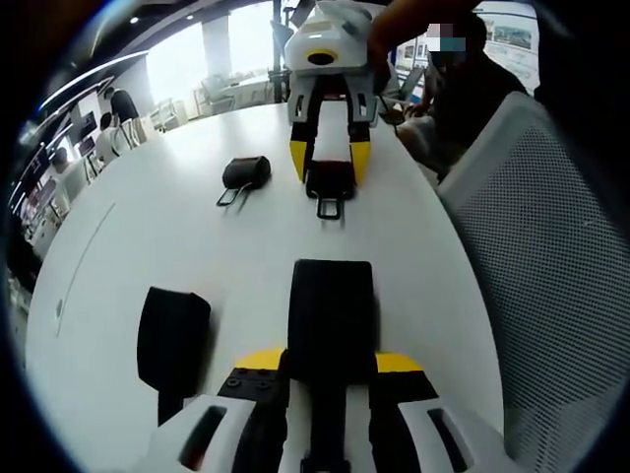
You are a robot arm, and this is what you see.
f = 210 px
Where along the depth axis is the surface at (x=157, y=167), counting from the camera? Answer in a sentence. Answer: From where the picture was taken, the surface at (x=157, y=167) is about 31 cm away.
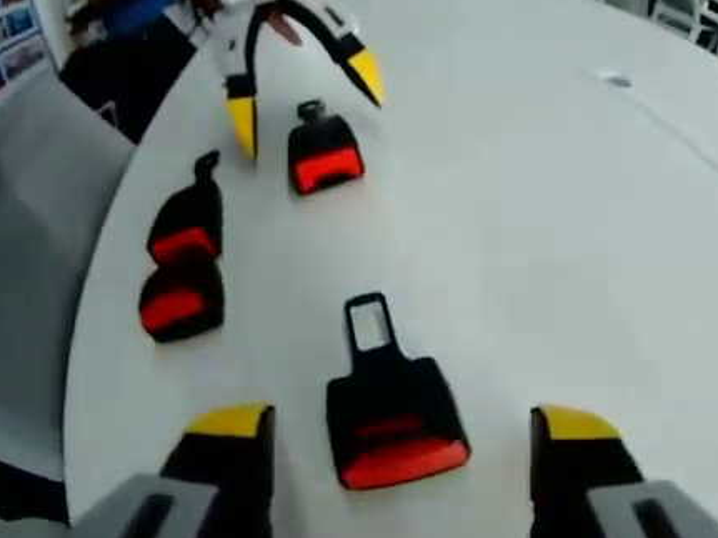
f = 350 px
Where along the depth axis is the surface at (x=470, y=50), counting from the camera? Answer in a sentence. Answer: From where the picture was taken, the surface at (x=470, y=50) is about 39 cm away.
